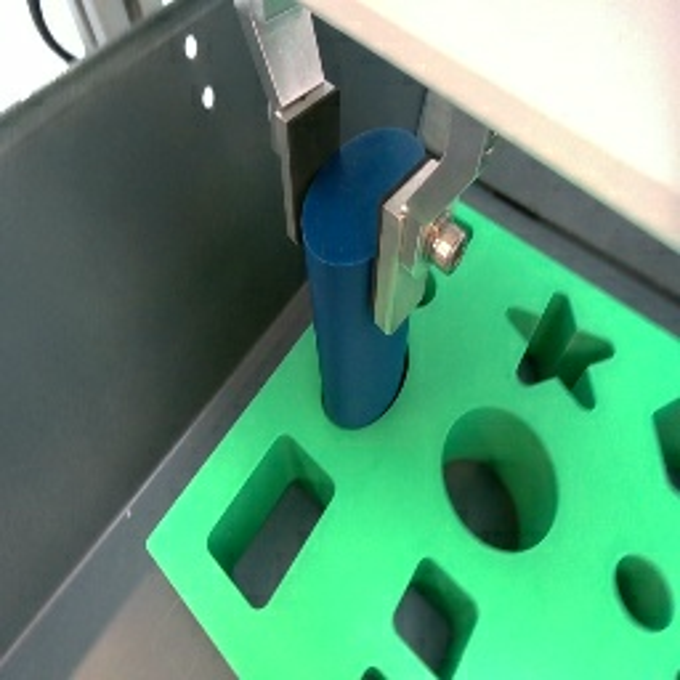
[INFO] the dark bin wall at (x=107, y=266) observed depth: 0.198 meters
[INFO] lens-to-point (x=224, y=216) distance: 0.241 meters
[INFO] additional distance point (x=248, y=235) beyond point (x=322, y=301): 0.114 meters
[INFO] point (x=564, y=418) distance to camera: 0.202 meters
[INFO] farther from lens, point (x=521, y=370) or point (x=301, y=654): point (x=521, y=370)
